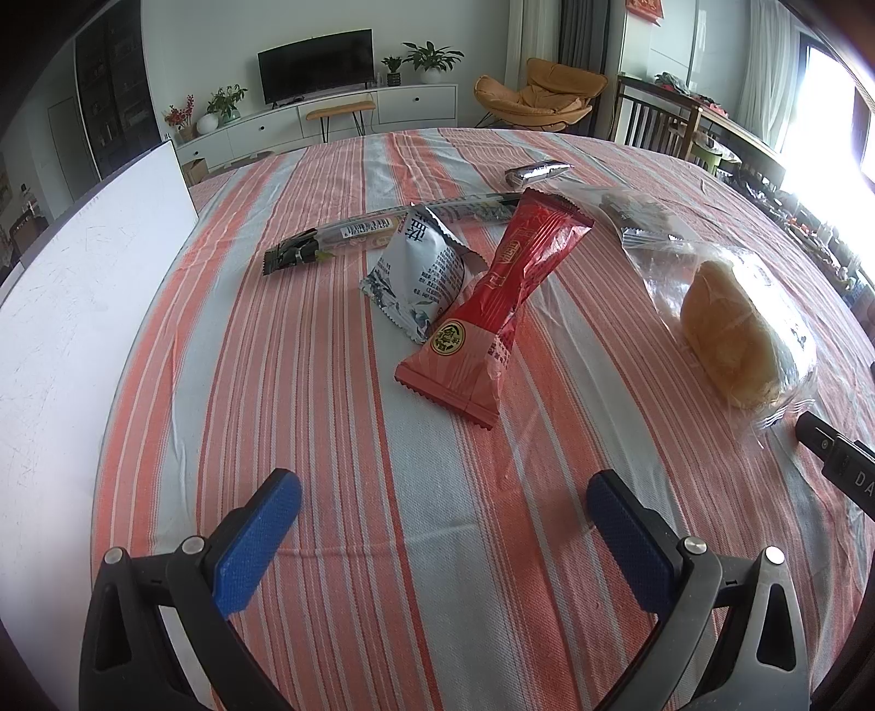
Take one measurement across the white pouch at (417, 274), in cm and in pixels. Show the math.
Real size: about 5.0 cm
Endpoints: (384, 315), (452, 233)
Size in the image = sqrt((452 - 384)^2 + (315 - 233)^2) = 107 px
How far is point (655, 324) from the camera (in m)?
0.165
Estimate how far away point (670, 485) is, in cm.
11.1
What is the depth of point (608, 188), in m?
0.275
